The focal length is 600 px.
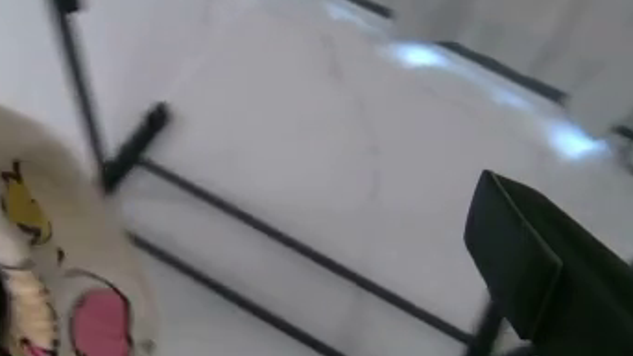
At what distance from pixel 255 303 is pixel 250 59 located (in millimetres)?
549

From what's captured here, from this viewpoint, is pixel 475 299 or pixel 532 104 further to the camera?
pixel 532 104

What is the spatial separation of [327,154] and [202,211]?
0.930ft

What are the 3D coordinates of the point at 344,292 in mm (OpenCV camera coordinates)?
(45, 205, 1087)

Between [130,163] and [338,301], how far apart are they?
0.466 m

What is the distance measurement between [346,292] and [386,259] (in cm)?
10.5

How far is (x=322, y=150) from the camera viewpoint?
1229 millimetres

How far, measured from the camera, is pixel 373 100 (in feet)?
4.305

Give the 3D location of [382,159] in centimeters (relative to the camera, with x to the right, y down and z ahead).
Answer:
(12.6, -3.6, 124.3)

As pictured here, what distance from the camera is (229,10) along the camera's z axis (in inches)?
54.06

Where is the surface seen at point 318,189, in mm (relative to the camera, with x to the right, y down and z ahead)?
(-1, 22, 1184)

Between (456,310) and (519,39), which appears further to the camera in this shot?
(519,39)

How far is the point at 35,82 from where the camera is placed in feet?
3.895

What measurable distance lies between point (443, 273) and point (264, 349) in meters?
0.362

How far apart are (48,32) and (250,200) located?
23.54 inches

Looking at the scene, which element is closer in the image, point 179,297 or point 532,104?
point 179,297

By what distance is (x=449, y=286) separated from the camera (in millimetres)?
1133

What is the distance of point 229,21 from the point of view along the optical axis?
4.446 feet

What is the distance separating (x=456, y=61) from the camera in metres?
1.386

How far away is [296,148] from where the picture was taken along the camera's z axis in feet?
4.006

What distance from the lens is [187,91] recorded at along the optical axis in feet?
4.088
